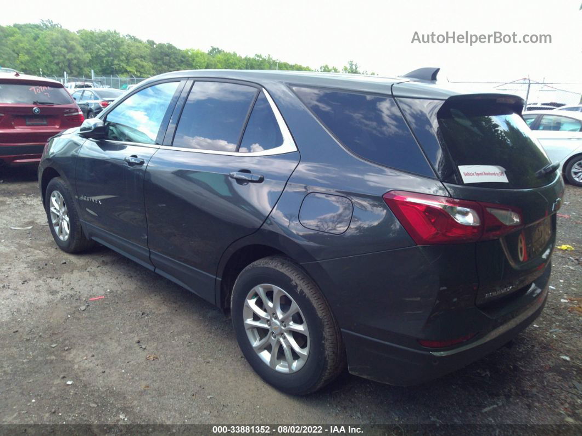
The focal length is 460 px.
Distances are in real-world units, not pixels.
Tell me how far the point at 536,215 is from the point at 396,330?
3.08 feet

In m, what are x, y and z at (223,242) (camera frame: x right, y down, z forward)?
(-0.41, 0.15, 2.82)

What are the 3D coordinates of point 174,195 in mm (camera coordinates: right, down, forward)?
(-786, -152, 3125)

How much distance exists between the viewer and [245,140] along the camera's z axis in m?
2.86

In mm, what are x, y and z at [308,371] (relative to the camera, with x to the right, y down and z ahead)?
(96, 825, 2479)

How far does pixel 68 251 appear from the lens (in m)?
4.72

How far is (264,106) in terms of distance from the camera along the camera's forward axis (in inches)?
111

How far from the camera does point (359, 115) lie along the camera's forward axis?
2379 mm

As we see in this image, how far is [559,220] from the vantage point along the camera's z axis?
22.1 ft

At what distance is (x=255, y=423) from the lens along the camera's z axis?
2459 mm

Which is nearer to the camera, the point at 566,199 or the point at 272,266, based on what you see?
the point at 272,266

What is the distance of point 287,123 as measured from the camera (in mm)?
2648

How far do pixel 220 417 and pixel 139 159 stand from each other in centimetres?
196

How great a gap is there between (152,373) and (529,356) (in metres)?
2.47

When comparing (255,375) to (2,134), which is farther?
(2,134)

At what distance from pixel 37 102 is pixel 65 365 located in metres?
6.39

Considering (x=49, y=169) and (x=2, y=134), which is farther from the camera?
(x=2, y=134)

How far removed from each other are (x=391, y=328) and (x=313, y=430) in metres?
0.75

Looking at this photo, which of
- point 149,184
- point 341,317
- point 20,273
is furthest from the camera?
point 20,273

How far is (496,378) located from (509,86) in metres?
18.8

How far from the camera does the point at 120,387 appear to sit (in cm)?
272

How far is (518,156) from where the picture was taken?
241cm

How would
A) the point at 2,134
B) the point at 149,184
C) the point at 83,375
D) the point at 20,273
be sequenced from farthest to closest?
the point at 2,134
the point at 20,273
the point at 149,184
the point at 83,375
